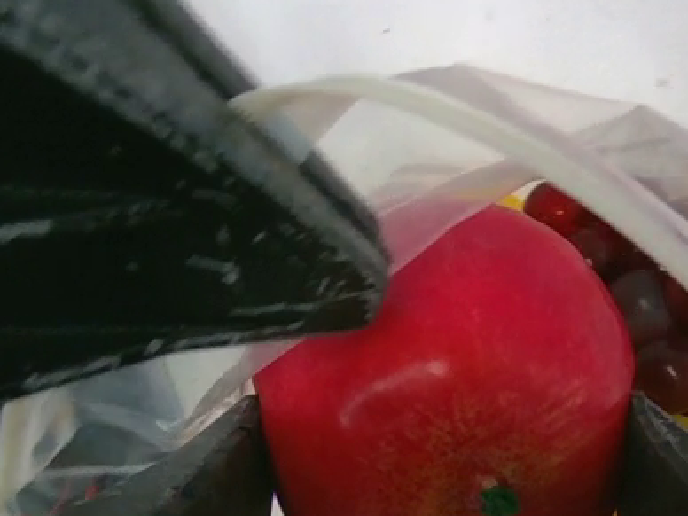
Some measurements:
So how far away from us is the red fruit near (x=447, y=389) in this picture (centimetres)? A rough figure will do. 11 cm
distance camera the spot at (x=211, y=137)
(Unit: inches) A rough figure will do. 3 in
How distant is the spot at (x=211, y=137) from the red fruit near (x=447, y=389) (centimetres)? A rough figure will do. 5 cm
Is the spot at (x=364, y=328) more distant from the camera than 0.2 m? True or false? False
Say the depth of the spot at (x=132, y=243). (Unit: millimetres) 84 mm
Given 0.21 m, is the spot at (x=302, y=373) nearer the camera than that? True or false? True
